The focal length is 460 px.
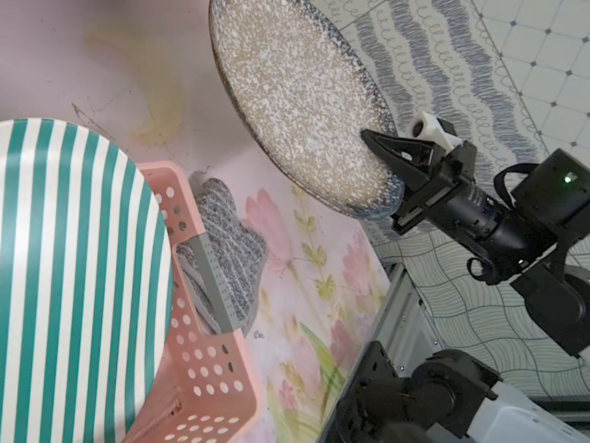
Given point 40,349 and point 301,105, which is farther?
point 301,105

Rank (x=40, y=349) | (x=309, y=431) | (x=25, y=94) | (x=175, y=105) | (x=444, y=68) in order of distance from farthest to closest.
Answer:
(x=444, y=68) > (x=309, y=431) > (x=175, y=105) > (x=25, y=94) > (x=40, y=349)

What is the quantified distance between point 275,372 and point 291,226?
0.624ft

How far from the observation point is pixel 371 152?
0.564 metres

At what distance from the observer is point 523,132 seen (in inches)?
30.29

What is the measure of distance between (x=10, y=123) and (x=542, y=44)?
701mm

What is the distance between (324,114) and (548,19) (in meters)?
0.365

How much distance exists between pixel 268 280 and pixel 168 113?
0.223m

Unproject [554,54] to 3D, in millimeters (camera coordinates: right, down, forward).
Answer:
(326, -209, 718)

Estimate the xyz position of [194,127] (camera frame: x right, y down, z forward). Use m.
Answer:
(-0.119, -0.105, 0.532)

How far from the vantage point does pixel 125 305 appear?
343 mm

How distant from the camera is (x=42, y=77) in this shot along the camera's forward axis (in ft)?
1.230

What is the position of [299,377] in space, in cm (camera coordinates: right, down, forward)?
(-0.1, 17.0, 57.3)

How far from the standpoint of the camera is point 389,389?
2.089 ft

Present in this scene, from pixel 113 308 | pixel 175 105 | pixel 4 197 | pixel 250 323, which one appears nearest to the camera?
pixel 4 197

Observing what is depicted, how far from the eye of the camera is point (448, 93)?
785mm

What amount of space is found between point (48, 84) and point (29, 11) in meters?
0.072

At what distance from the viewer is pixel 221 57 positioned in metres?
0.384

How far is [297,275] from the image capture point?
24.88 inches

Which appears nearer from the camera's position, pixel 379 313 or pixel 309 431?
pixel 309 431

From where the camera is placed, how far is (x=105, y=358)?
32.9 cm

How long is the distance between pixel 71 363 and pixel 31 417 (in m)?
0.040

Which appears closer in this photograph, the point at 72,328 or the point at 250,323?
the point at 72,328
